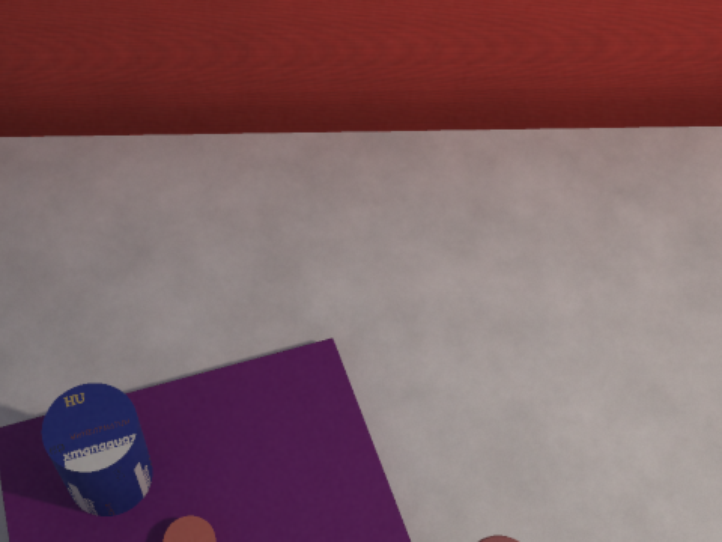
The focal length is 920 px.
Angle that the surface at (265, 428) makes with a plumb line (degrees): 90
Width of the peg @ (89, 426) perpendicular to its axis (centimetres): 4.9
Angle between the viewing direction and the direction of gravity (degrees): 33
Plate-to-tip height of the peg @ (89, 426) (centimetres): 6.9
